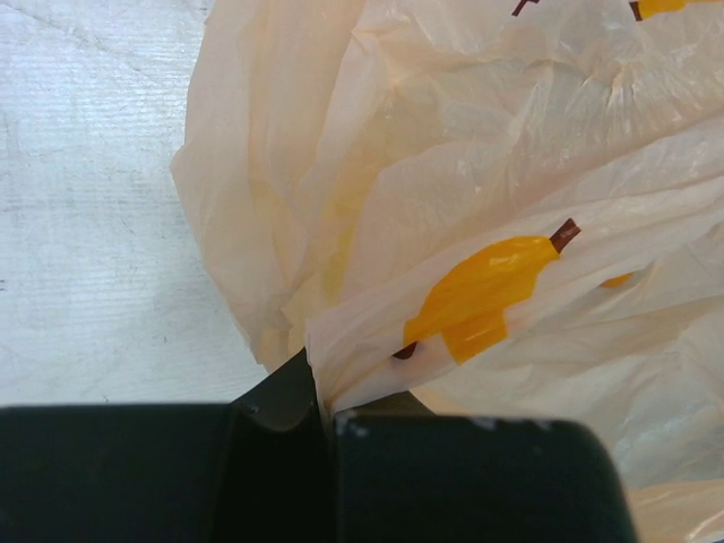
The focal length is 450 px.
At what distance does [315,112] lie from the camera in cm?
23.9

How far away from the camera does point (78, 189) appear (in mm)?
218

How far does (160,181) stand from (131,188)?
1.4 centimetres

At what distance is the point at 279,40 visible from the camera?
0.230m

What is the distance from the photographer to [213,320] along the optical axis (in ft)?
0.825

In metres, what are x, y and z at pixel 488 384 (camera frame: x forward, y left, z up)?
(0.283, -0.082, -0.068)

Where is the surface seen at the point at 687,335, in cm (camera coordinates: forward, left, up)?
(26.2, -19.6, -3.5)

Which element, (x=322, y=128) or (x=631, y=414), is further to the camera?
(x=631, y=414)

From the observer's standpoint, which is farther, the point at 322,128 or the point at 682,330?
the point at 682,330

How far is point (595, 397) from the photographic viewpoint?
0.878ft

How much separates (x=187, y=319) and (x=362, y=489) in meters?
0.234

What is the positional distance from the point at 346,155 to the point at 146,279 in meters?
0.127

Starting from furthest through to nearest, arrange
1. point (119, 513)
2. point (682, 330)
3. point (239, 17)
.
point (682, 330), point (239, 17), point (119, 513)

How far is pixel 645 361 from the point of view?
264mm

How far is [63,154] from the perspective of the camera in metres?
0.212

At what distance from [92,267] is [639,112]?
30.6 centimetres

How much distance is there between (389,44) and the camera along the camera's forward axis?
236mm

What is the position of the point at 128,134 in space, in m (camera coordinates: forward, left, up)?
(0.217, 0.114, 0.070)

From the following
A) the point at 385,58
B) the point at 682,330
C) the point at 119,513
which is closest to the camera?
the point at 119,513

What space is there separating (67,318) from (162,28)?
154 millimetres

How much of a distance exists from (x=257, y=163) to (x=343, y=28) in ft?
0.273

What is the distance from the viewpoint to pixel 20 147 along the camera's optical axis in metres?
0.207
